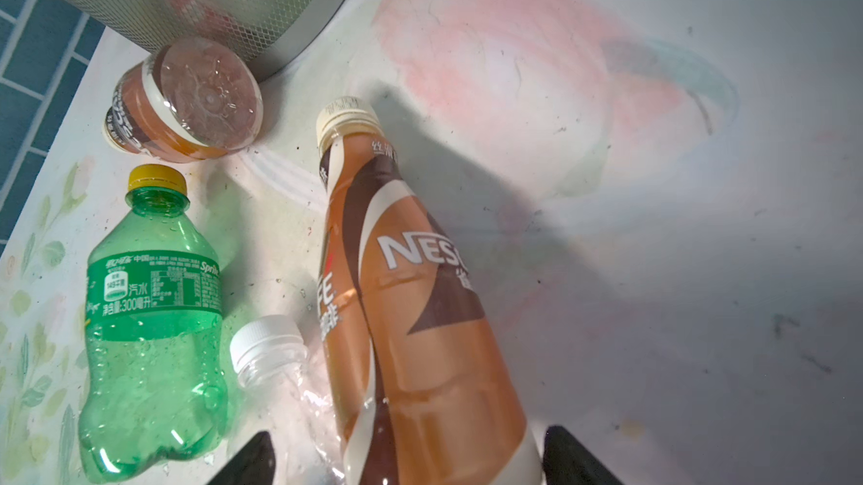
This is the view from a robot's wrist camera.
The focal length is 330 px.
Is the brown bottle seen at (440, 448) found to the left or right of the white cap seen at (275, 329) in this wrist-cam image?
right
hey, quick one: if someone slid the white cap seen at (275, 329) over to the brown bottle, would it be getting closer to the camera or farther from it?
closer
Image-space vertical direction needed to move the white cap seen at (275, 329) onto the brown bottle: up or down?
down
